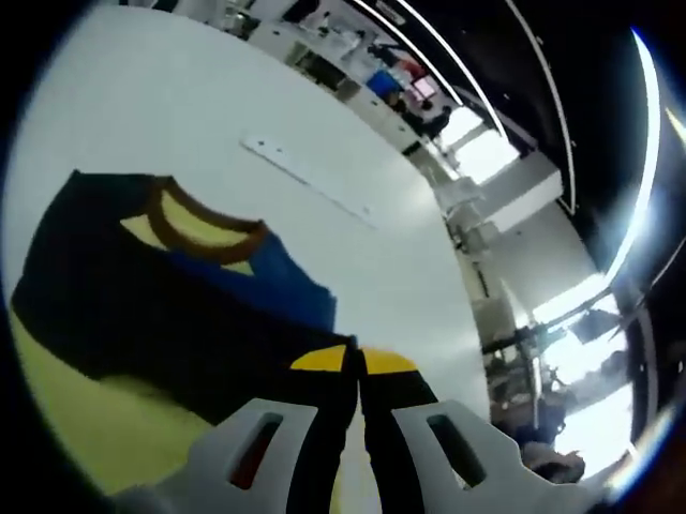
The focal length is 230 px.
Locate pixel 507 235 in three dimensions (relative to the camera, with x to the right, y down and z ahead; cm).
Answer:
(351.5, -36.7, 427.4)

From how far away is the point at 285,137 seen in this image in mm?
369

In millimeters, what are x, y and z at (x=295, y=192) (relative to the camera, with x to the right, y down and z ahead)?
(-83, -86, 317)

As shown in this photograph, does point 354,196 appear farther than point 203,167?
Yes

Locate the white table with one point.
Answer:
(139, 118)

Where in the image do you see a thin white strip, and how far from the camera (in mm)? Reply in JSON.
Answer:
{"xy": [304, 178], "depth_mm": 349}

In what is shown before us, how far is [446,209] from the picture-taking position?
2.222 m

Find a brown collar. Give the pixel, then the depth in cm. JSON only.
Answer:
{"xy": [203, 241], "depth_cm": 18.1}

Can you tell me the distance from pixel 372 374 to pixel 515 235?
17.863ft

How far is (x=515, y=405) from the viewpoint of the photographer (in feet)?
4.473

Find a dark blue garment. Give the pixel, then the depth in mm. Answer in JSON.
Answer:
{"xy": [203, 311], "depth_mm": 152}

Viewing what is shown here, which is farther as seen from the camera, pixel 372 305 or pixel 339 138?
pixel 339 138

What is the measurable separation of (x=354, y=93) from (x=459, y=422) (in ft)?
7.669

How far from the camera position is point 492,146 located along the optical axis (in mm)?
5297

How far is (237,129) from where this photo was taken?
0.288 m

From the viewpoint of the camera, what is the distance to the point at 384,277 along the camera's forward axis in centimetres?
37.2

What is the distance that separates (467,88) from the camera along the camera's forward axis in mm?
5006

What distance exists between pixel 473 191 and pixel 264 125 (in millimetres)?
2234

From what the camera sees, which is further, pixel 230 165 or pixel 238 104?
pixel 238 104

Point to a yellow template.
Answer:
(76,412)

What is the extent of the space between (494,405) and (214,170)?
8.254 ft

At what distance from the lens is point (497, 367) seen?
1625 mm
